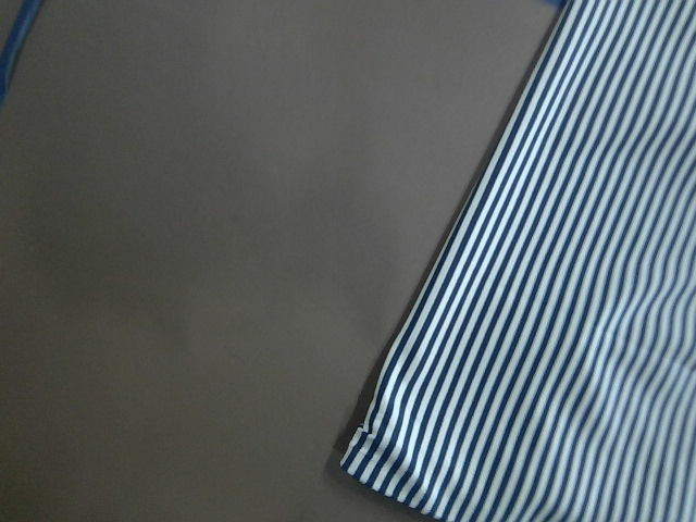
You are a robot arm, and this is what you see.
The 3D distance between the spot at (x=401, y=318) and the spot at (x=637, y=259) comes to 13.4 cm.
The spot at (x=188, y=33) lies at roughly 27.2 cm from the camera.
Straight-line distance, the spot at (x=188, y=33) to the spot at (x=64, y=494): 24.9 cm.
